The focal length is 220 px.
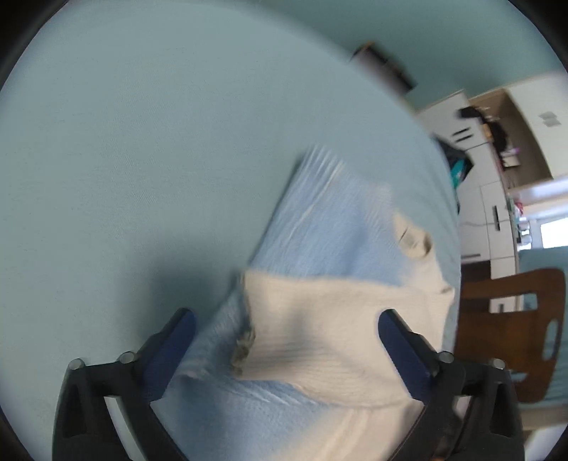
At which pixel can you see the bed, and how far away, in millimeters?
(124, 160), 168 millimeters

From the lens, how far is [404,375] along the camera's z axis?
7.5 centimetres

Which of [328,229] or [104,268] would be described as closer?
[104,268]

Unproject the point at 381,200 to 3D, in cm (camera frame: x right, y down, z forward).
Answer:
(16.2, -7.6, 34.3)

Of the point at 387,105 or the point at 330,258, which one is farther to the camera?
the point at 387,105

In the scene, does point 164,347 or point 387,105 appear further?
point 387,105

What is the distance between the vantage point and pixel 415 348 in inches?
2.85

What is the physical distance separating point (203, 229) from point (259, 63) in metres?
0.296

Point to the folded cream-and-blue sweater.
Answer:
(330, 330)

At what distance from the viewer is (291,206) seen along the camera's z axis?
0.821 feet

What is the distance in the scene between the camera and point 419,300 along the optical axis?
1.076 ft

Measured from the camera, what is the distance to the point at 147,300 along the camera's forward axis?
0.169 meters

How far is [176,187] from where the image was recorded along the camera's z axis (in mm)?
196

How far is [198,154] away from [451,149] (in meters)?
1.346

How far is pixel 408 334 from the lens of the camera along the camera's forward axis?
0.082 meters

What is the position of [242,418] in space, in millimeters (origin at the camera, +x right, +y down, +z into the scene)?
(-49, 195, 187)

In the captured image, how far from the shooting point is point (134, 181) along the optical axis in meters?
0.173

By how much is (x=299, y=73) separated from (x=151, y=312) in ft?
1.403

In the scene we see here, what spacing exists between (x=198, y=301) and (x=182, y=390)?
9.4 centimetres
